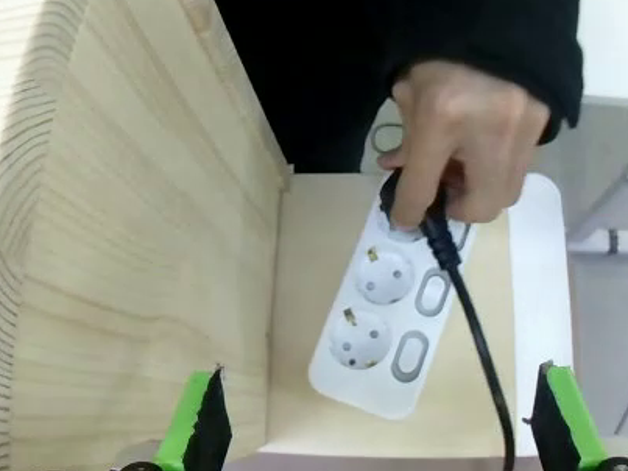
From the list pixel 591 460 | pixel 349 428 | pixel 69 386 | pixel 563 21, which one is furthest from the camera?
pixel 349 428

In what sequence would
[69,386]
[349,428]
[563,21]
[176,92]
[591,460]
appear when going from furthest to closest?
[349,428] > [563,21] > [176,92] > [69,386] > [591,460]

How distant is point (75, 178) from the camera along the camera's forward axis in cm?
14.1

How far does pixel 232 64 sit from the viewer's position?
10.56 inches

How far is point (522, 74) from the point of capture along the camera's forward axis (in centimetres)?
23.7

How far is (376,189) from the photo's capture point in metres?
0.398

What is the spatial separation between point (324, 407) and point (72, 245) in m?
0.257

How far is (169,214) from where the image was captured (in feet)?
0.677

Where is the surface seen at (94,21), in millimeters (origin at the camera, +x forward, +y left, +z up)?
(142, 62, 59)

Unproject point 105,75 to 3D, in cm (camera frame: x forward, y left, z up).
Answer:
(15.2, 6.1, 4.6)

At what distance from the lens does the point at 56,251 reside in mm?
133

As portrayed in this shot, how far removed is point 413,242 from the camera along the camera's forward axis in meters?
0.346

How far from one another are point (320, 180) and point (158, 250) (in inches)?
8.65

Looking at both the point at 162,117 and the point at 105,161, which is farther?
the point at 162,117

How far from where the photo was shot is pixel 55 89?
12.8 cm

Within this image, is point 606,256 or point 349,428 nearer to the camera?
point 349,428

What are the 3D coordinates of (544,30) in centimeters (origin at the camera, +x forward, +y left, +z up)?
(23.5, -10.6, 9.6)

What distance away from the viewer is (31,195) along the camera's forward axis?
121 millimetres

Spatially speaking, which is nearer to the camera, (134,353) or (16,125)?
(16,125)

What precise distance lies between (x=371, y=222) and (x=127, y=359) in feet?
0.704

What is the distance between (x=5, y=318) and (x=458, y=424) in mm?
303

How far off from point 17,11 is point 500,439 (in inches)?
13.72

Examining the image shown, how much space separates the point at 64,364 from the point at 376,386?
0.719ft
